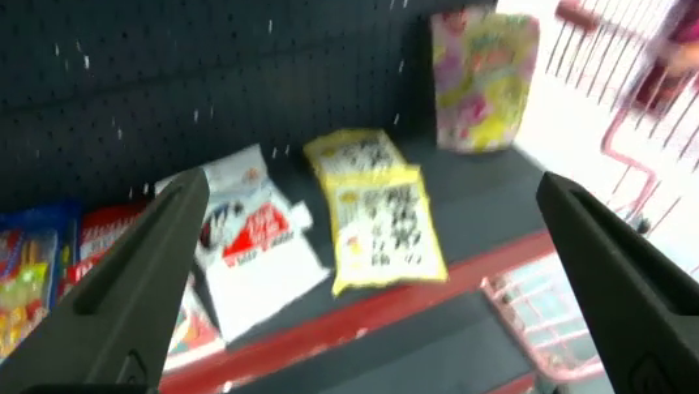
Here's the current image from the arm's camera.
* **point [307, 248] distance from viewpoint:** 502 mm
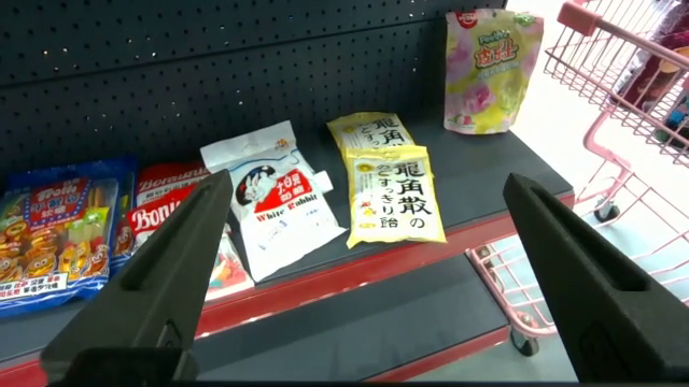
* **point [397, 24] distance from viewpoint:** 566 mm
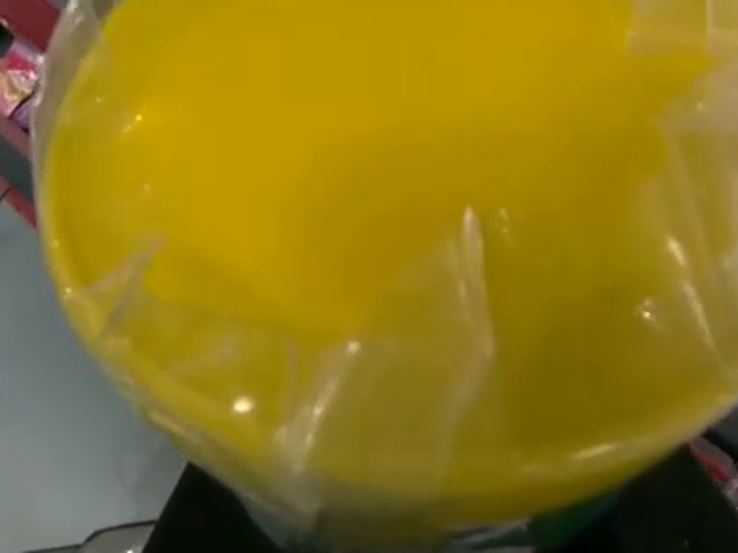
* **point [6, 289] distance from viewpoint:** 1360 mm
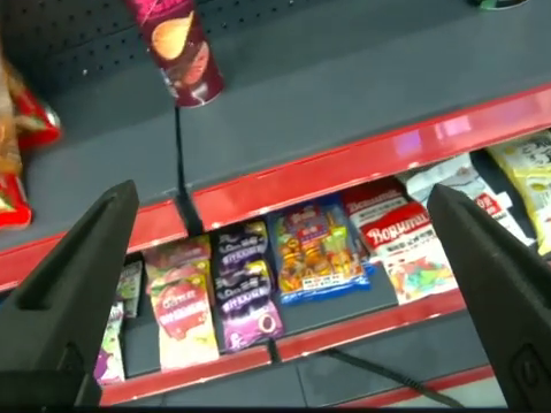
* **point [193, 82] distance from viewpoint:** 410 mm
